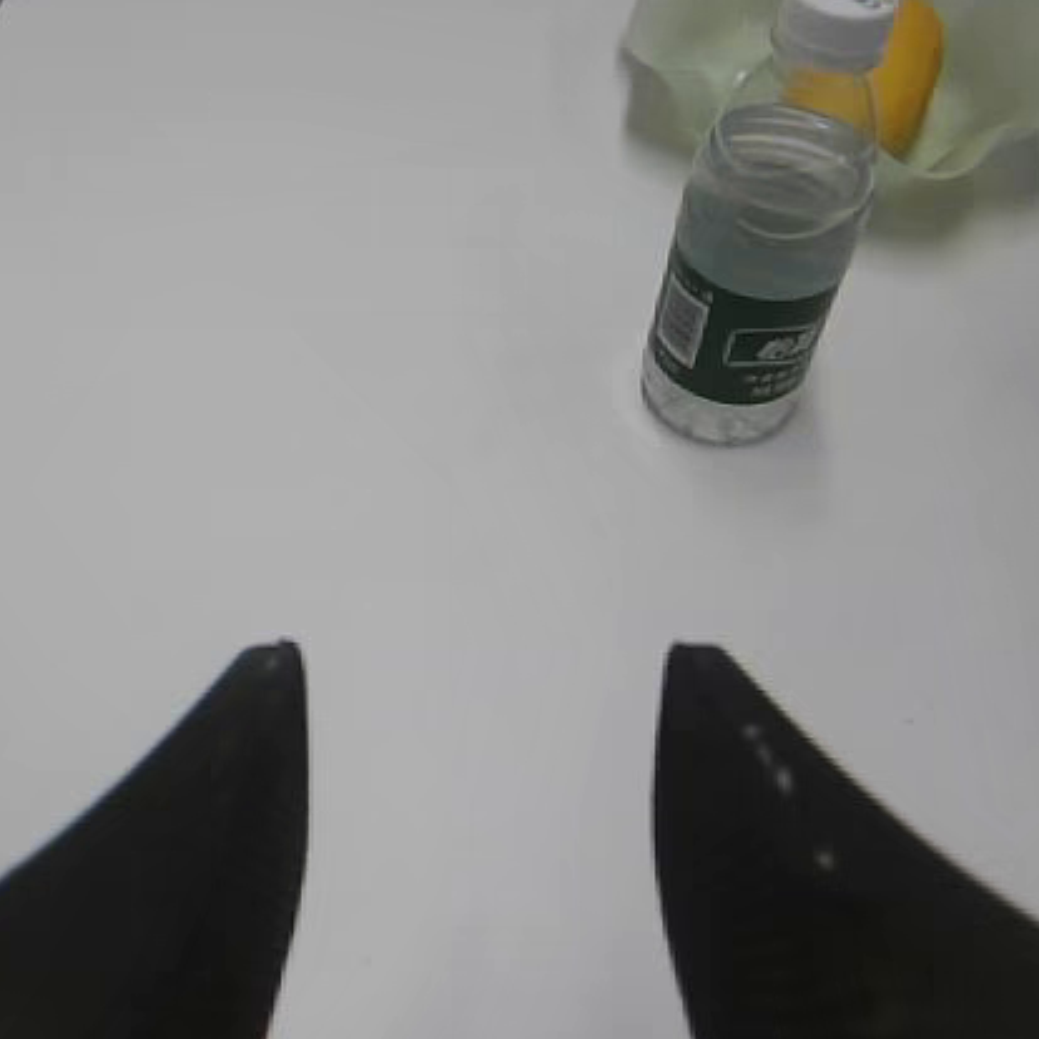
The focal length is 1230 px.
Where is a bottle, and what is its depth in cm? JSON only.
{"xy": [784, 171], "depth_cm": 37.2}
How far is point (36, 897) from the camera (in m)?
0.08
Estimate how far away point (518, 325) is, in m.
0.49
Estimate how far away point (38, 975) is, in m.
0.07
